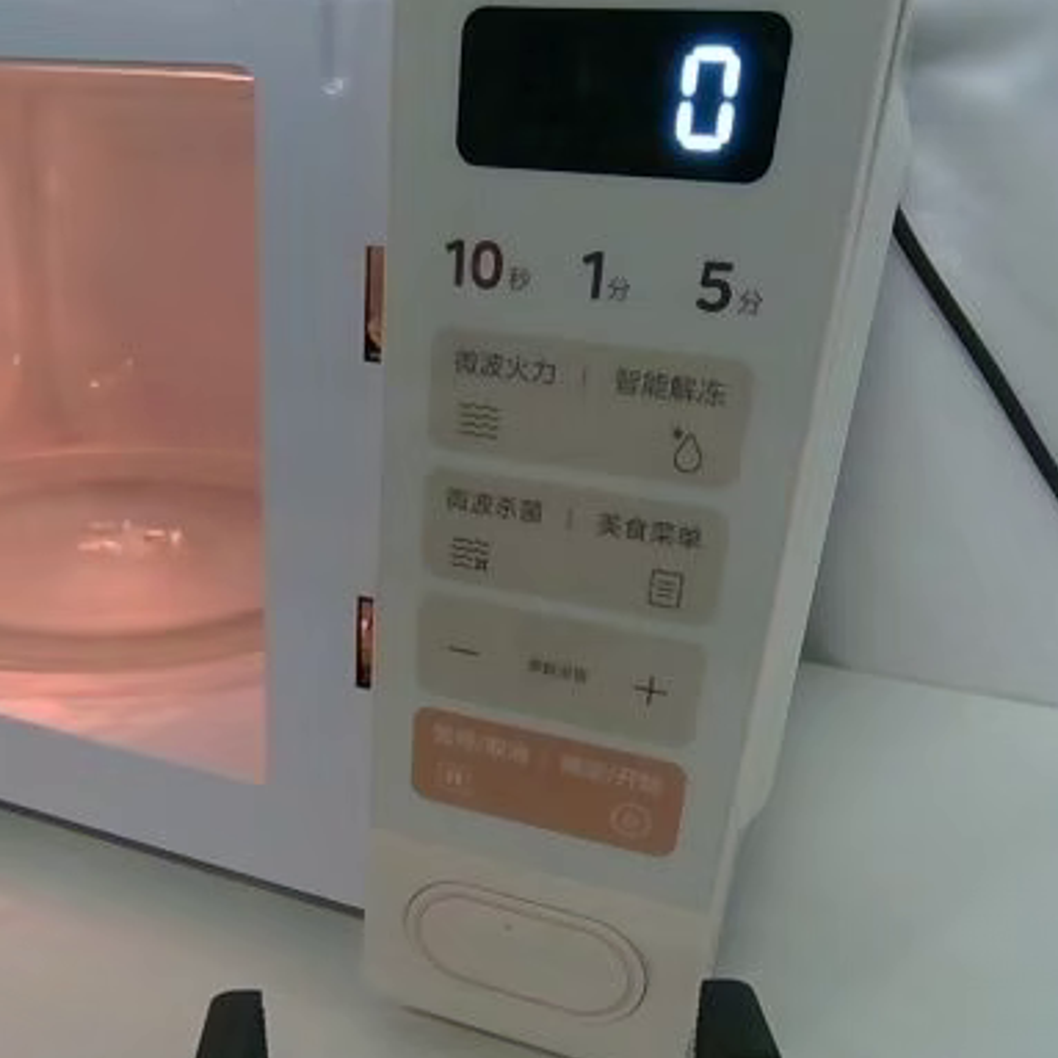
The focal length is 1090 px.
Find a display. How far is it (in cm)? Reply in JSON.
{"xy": [631, 92], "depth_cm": 17.2}
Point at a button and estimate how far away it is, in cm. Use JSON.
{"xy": [490, 940], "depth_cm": 25.2}
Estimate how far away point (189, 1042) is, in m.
0.28
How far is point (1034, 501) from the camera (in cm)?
43.7
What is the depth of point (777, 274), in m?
0.17
